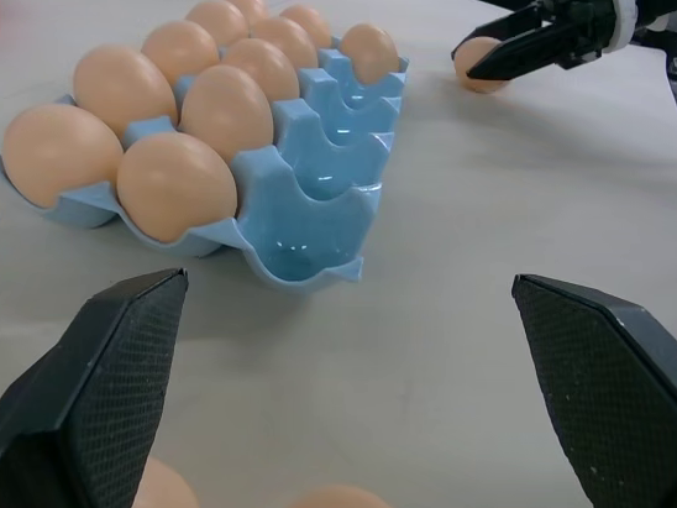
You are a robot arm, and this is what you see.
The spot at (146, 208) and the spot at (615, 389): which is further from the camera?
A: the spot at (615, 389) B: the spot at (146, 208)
B
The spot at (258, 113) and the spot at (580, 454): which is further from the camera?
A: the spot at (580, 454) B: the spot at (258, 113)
B
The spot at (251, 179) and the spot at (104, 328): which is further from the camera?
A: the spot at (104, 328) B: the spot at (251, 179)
B
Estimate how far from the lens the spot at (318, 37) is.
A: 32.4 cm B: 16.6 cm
A
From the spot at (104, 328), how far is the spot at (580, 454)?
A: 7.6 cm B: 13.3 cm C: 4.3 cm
A
